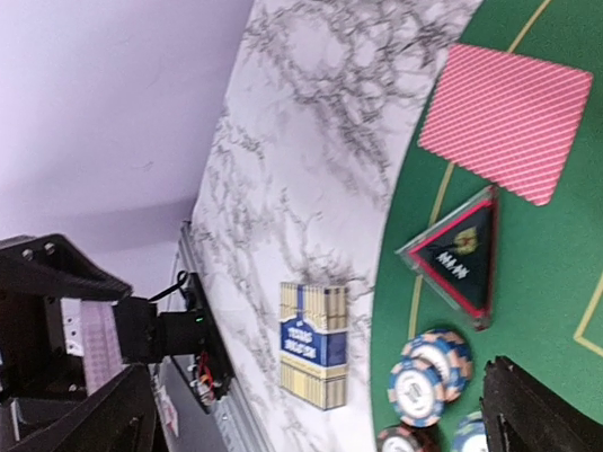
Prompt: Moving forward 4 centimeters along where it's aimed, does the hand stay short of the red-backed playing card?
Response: Yes.

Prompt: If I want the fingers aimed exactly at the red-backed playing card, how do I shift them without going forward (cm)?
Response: right 9.2 and up 4.7

